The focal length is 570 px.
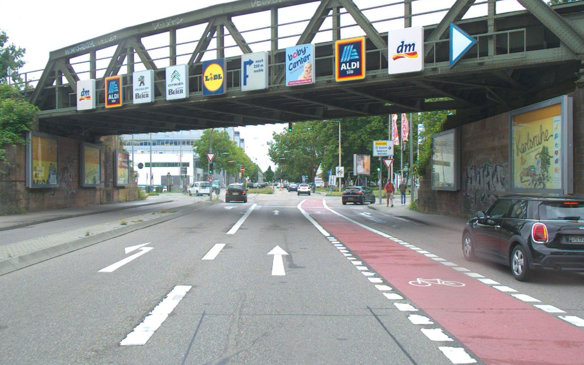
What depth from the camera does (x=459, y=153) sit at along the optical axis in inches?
1052

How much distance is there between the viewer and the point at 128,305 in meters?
7.14

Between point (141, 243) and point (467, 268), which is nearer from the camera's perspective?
point (467, 268)

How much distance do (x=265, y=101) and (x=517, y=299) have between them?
68.2ft

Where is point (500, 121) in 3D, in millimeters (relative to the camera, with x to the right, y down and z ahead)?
(8150, -2261, 22317)

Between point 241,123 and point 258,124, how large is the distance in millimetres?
1197

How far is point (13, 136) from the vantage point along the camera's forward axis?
28596 mm

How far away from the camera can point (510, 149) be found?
810 inches

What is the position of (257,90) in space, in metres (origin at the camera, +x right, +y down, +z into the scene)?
(-1.42, -3.62, 23.40)

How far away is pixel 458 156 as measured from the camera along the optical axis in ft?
87.8

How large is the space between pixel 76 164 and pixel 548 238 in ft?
110

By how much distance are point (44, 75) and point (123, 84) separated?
6286 millimetres

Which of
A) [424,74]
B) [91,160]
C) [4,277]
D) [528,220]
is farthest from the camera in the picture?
[91,160]

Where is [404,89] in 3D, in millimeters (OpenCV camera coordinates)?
(4930, -3891, 24898)

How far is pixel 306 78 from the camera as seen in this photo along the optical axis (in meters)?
22.1

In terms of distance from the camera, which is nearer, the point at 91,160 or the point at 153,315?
the point at 153,315

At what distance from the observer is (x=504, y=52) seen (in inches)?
770

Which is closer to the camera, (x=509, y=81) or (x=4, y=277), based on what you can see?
(x=4, y=277)

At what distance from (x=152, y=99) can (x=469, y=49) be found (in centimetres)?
1474

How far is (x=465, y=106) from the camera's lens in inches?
1111

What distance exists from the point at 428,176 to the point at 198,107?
13.6m

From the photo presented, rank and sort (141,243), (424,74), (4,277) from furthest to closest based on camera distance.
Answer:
(424,74) > (141,243) > (4,277)

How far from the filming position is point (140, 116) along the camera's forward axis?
32374mm
